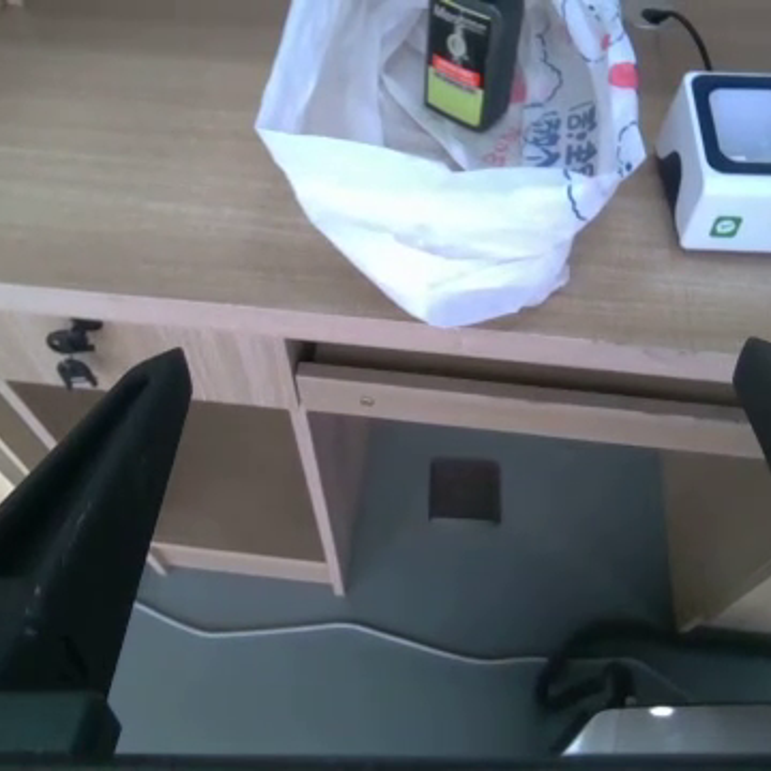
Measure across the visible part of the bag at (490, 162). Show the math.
Actual span ~ 22.2 cm
Opposite edges: (277, 162), (639, 162)
Span in the image = 639 - 277 = 362 px
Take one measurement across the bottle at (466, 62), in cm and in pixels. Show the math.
Actual span ~ 6.5 cm
Opposite edges: (426, 59), (516, 66)
Span in the image = sqrt((516 - 426)**2 + (66 - 59)**2) = 90 px
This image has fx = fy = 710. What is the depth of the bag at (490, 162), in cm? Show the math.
Depth = focal length * actual span / span in the image = 710 * 22.2 / 362 = 43.5 cm
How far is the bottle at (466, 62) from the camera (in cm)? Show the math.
Depth = focal length * actual span / span in the image = 710 * 6.5 / 90 = 51.3 cm
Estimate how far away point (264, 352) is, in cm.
50.4
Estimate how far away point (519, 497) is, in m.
1.14
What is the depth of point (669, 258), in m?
0.47
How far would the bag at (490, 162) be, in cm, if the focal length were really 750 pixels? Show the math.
Depth = focal length * actual span / span in the image = 750 * 22.2 / 362 = 46.0 cm
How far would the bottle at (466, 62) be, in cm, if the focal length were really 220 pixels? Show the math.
Depth = focal length * actual span / span in the image = 220 * 6.5 / 90 = 15.9 cm
